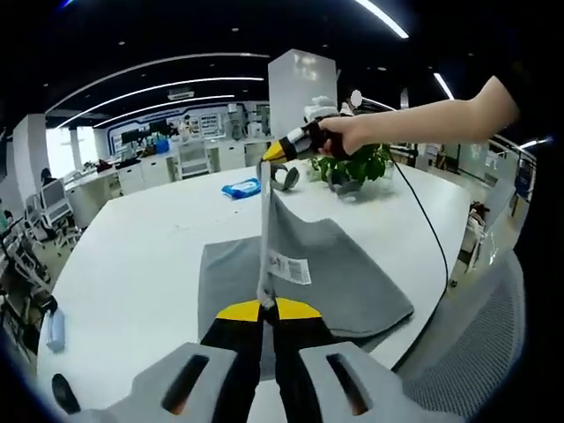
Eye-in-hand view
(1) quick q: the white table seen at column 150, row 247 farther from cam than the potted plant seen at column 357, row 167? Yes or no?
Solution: No
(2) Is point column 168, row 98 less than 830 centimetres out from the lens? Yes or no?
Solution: Yes
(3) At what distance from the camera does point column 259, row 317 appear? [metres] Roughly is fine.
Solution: 0.09
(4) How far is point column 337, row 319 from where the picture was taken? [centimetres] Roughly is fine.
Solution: 26
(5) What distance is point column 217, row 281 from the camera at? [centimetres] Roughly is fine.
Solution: 34
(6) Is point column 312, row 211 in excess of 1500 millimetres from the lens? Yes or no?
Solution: No
